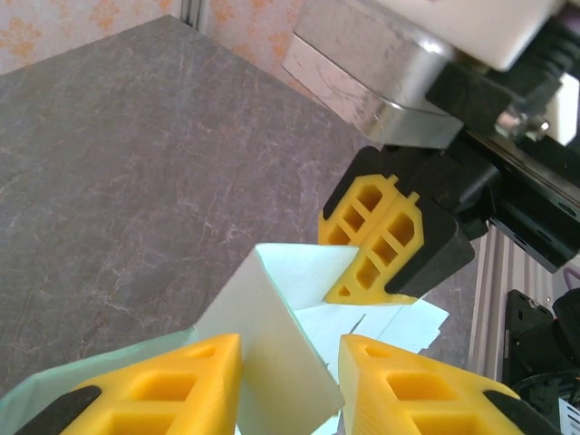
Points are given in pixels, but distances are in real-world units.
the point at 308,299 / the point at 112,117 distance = 44.7 cm
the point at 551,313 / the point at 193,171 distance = 56.4 cm
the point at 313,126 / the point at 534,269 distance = 44.2 cm
